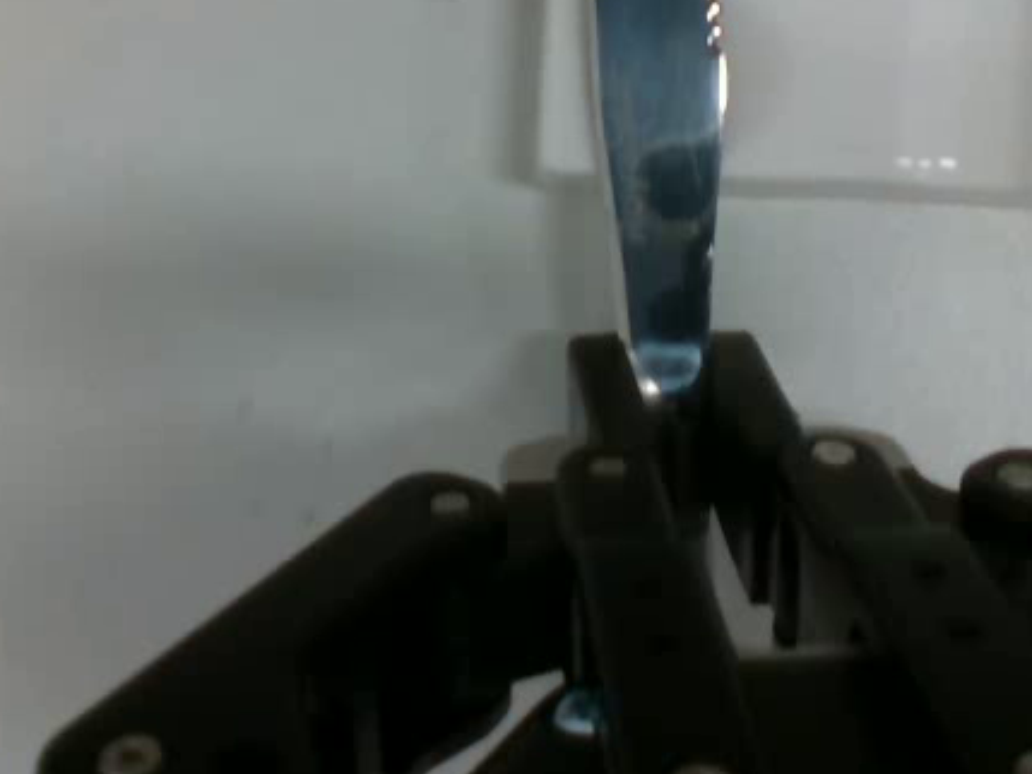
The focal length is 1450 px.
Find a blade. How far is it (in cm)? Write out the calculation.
Position in the image: (657, 10)
Opposite edges: (597, 34), (718, 34)
Size in pixels = 718 − 597 = 121 px
Real size ≈ 1.5 cm
Distance from the camera = focal length × real size / size in pixels = 1450 × 1.5 / 121 = 18.0 cm
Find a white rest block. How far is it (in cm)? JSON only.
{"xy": [929, 78], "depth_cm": 19.4}
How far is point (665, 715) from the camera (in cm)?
10.0
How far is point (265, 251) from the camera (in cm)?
23.2
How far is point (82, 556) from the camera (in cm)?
23.5
